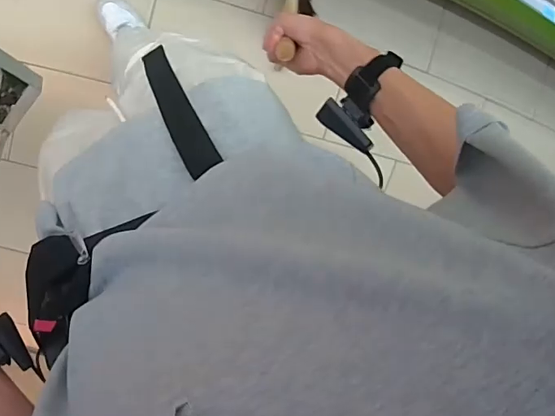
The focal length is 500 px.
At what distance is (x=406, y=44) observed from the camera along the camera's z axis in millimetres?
1502

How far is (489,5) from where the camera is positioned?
51.70 inches

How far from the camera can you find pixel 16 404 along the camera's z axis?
0.434 m

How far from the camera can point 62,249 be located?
1.531 ft

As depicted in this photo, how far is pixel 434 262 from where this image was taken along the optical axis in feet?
0.752

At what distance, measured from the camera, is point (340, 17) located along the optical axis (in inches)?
55.67

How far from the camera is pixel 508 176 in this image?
0.954 feet
